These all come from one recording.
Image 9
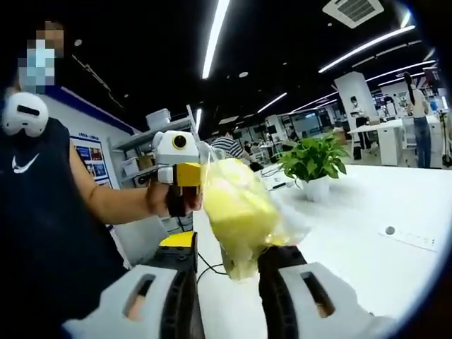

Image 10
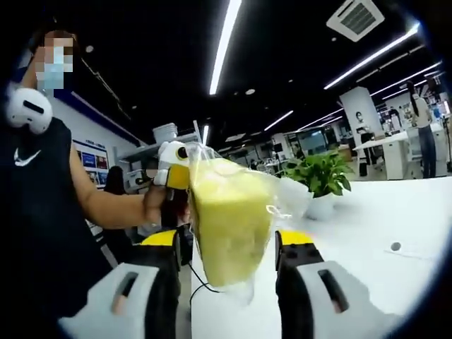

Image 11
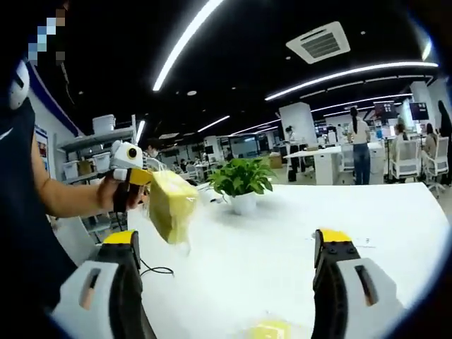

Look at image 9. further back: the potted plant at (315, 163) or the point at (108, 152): point at (108, 152)
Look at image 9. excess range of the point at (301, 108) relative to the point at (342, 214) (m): 4.53
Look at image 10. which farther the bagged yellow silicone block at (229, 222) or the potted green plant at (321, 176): potted green plant
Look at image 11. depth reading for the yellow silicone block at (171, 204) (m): 0.16
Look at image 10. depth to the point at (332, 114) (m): 4.33
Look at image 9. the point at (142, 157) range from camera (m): 2.01
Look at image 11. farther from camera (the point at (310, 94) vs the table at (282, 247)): point at (310, 94)
